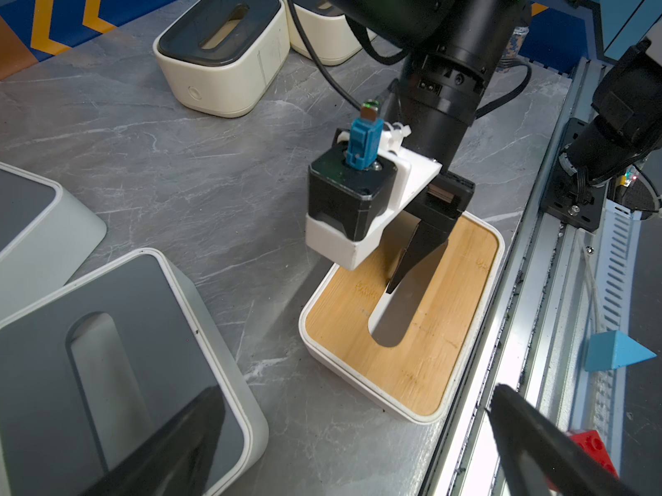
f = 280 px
The bamboo box seen at 439,327 is on the left or the right of the end effector? Tell me briefly.
The bamboo box seen at 439,327? right.
